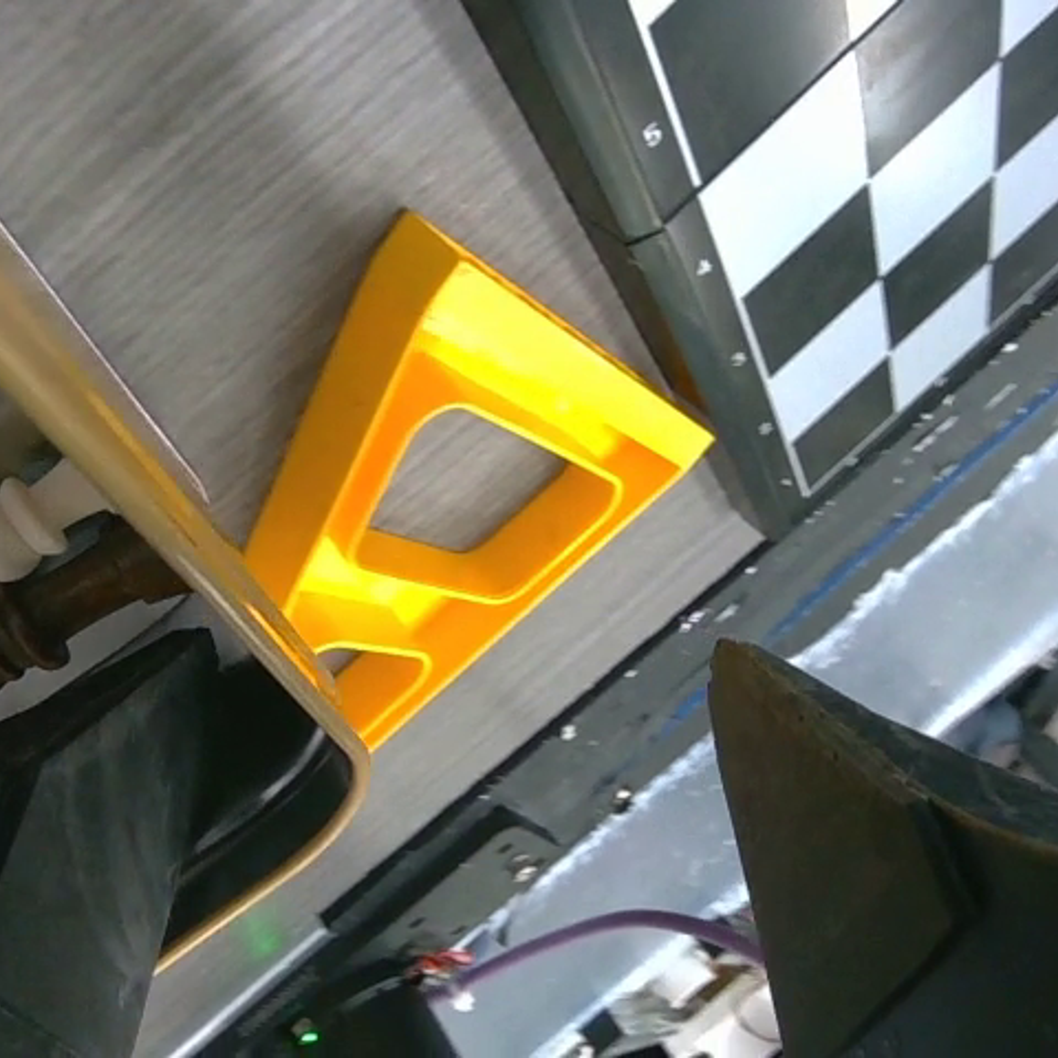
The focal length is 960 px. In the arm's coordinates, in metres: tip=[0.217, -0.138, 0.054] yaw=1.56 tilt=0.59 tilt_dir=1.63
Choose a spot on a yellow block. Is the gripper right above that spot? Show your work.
Yellow block: pixel (446, 347)
Spot straight below the gripper: (370, 541)
Gap right in the image ≈ 0.019 m
Gap up in the image ≈ 0.030 m
Image right, in the arm's axes = (cos(yaw), sin(yaw)) = (cos(1.56), sin(1.56)) = (0.011, 1.000)
Image up, in the arm's axes = (-sin(yaw), cos(yaw)) = (-1.000, 0.011)
Move = gap right × image right + gap up × image up = 0.019 × (0.011, 1.000) + 0.030 × (-1.000, 0.011) = (-0.030, 0.019) m
Goal = tip + move = (0.217, -0.138) + (-0.030, 0.019) = (0.187, -0.119) m
Distance to move = √((-0.030)² + 0.019²) = 0.036 m
Lined up (within 0.02 m)? 0.036 ≥ 0.02, so no
